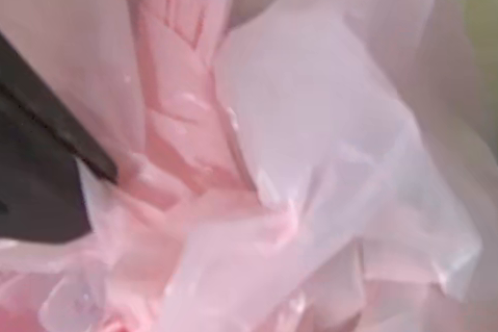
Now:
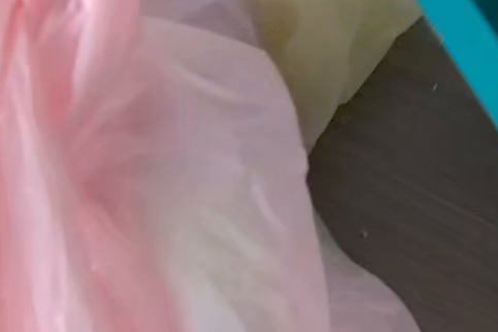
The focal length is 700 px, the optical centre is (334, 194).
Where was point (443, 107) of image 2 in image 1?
out of view
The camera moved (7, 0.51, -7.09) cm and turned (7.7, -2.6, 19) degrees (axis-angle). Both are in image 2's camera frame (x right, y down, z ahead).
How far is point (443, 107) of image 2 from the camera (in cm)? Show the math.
Match in image 1: out of view, so can't triangulate
Depth: about 31.4 cm
